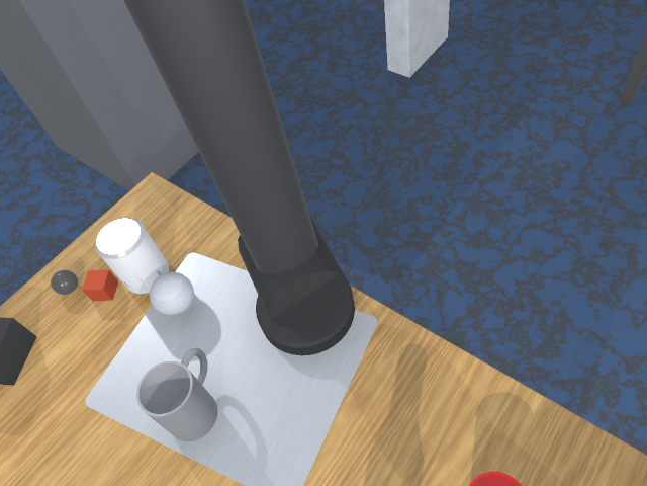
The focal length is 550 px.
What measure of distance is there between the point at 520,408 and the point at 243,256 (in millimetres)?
411

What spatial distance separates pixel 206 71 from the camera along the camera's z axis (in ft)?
1.392

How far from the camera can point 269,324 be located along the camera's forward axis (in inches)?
31.03

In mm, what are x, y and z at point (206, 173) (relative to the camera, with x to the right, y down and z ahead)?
(-471, -279, 2248)

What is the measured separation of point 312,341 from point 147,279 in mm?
287

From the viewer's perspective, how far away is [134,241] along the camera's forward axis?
2.666 ft

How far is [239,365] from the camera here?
0.797 meters

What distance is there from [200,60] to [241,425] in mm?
504

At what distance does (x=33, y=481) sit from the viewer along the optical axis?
0.742 meters

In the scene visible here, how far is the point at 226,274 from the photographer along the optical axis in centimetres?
89.1

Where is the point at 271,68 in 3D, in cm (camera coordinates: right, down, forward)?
(-24.3, -81.4, 259.0)

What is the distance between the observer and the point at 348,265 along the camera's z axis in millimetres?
1899

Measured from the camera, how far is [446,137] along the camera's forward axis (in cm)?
218.6

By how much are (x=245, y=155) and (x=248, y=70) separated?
8.1 cm

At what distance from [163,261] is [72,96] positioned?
1.216m

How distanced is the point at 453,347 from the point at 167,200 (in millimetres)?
564

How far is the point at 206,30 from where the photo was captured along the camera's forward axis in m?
0.400

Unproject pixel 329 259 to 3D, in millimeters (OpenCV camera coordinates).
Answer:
(7, 21, 685)
